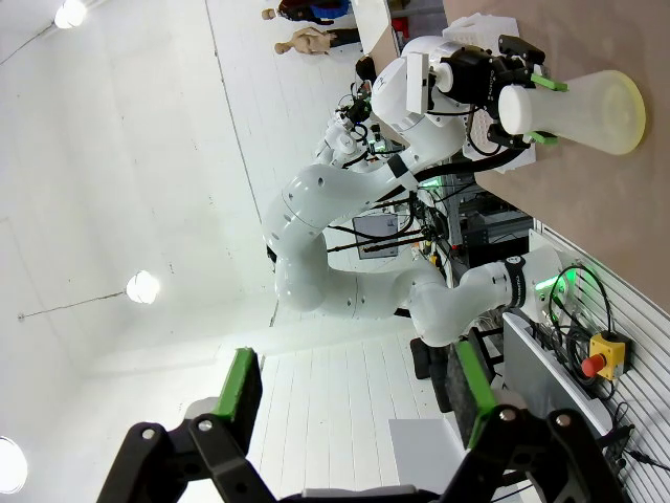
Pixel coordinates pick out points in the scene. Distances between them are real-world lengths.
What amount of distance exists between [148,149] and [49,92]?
1766mm

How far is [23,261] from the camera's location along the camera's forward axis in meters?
3.218

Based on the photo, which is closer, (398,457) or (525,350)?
(525,350)

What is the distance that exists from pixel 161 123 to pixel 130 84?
683 mm

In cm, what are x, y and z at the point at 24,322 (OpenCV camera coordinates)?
(-339.3, 71.0, 305.9)

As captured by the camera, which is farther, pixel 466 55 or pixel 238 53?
pixel 238 53

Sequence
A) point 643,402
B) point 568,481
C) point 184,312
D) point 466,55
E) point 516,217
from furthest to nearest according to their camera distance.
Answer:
point 184,312
point 516,217
point 643,402
point 466,55
point 568,481

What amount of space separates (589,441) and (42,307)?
485.2cm

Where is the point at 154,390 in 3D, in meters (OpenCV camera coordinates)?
(-1.931, 1.405, 3.506)

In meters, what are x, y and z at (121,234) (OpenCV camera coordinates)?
(-2.867, -0.297, 4.479)

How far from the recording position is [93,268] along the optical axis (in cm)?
444.8

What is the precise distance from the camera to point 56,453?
8.634 ft

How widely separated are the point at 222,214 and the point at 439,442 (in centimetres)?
390.9

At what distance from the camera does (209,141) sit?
13.755 ft

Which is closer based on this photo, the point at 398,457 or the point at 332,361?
the point at 398,457

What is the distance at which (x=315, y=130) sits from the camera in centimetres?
426.5

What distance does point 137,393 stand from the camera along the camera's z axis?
347.5cm

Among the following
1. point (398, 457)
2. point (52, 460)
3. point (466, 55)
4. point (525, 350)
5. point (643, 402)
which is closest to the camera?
point (466, 55)

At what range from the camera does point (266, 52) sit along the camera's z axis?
3895mm

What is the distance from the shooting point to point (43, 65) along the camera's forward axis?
343.8 cm

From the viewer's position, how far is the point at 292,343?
4.064 metres

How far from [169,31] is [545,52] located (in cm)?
459.1

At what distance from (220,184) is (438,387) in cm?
331.3
